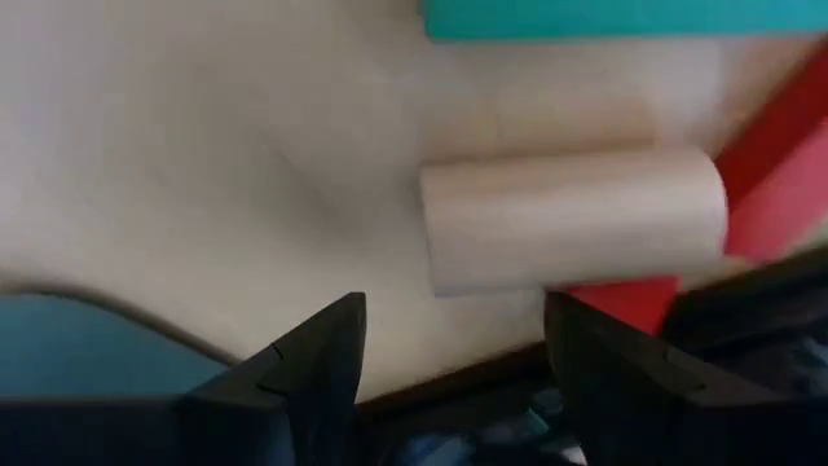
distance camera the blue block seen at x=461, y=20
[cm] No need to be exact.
Around 7cm.
